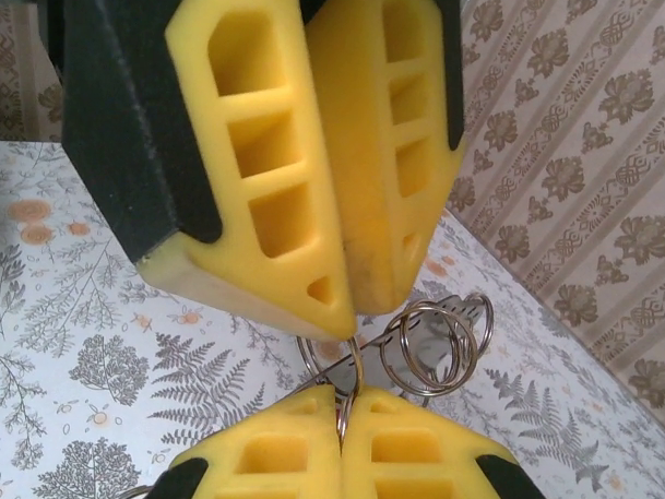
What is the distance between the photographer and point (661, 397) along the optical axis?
1.867 ft

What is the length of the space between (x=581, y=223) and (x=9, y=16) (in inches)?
32.02

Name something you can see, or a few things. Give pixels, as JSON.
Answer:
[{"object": "keyring", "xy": [358, 368]}]

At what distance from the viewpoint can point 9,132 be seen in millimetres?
592

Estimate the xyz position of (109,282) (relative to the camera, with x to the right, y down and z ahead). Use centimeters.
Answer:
(-22.3, 3.3, 42.6)

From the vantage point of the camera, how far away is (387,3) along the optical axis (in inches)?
2.78

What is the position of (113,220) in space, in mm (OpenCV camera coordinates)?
(-38, -5, 73)

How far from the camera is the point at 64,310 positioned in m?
0.388

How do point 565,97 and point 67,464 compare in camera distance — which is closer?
point 67,464

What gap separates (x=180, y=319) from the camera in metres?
0.422

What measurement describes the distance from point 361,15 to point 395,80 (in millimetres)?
12

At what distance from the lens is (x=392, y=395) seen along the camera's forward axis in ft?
0.275

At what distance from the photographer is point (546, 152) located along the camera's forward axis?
2.204 ft

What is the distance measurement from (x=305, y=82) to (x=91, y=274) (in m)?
0.438

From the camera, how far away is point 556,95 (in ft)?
2.134

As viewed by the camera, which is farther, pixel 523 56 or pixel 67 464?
pixel 523 56

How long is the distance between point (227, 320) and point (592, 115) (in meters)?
0.581

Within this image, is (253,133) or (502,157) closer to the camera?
(253,133)
